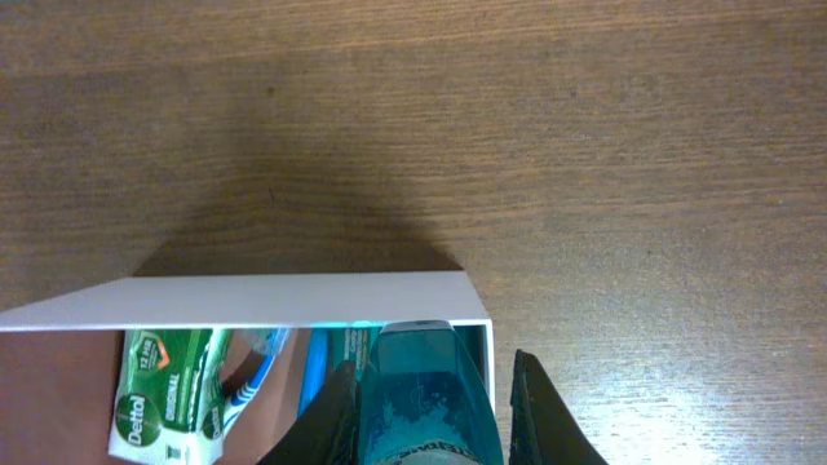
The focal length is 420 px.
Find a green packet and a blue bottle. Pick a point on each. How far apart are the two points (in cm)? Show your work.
Green packet: at (168, 417), depth ≈ 20.2 cm
Blue bottle: at (427, 417), depth ≈ 7.5 cm
Offset in the image plane ≈ 13.4 cm
Depth offset = 20.2 - 7.5 = 12.7 cm
Total distance = sqrt(offset in the image plane^2 + depth offset^2) = sqrt(13.4^2 + 12.7^2) = 18.5 cm
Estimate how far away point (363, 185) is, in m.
0.23
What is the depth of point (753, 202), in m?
0.22
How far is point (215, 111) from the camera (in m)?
0.23
